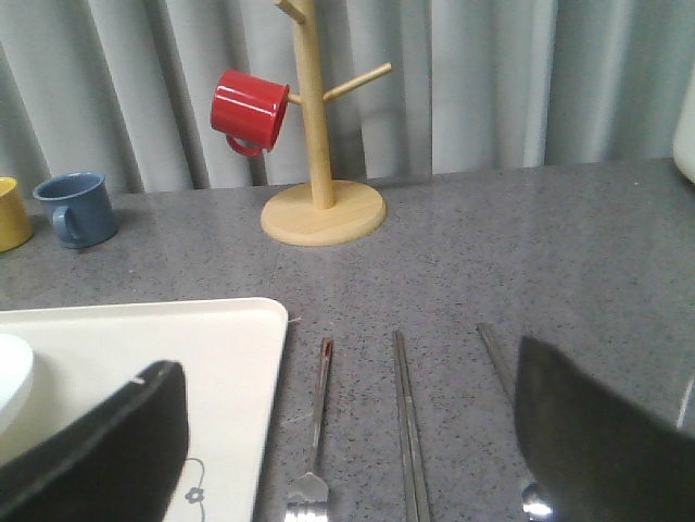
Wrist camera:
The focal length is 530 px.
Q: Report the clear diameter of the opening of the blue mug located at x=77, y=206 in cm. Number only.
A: 6
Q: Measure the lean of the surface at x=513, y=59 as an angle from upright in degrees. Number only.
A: 3
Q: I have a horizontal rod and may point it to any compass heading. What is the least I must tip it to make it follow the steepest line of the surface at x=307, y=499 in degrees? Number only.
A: 5
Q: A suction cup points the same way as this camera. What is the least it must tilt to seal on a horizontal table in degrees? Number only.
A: 57
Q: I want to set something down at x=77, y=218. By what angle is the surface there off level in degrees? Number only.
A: 83
